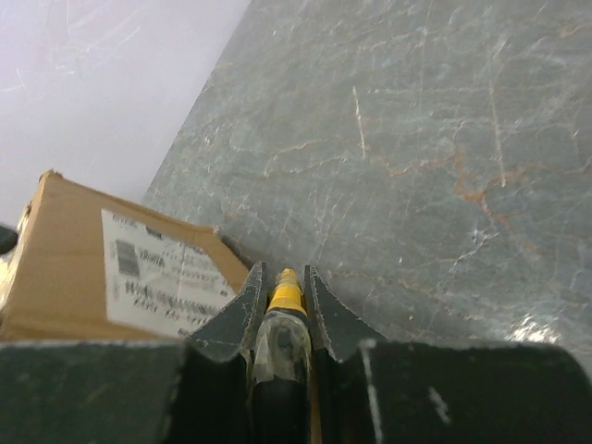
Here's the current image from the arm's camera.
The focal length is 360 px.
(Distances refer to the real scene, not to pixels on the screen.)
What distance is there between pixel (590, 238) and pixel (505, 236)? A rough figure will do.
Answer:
About 3 cm
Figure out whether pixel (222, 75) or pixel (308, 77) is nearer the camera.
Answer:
Pixel (308, 77)
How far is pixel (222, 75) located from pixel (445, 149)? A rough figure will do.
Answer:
About 40 cm
